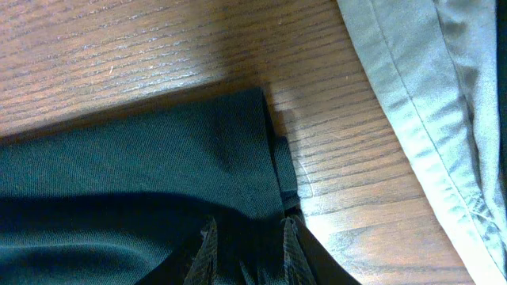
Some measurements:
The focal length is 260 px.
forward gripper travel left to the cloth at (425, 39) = 4.5 cm
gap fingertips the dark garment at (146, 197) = 7.0 cm
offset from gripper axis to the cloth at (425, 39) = Right 7.4 cm; up 6.5 cm
